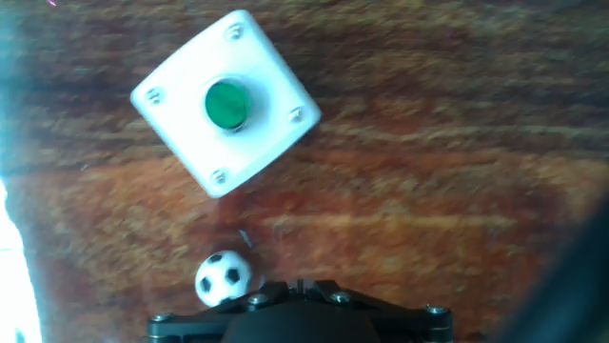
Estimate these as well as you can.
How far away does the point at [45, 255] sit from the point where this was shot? around 11.7 inches
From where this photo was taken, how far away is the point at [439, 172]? around 12.5 inches
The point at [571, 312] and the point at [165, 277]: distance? around 12.4 inches
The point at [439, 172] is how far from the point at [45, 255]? around 11.2 inches
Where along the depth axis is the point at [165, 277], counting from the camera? around 12.1 inches
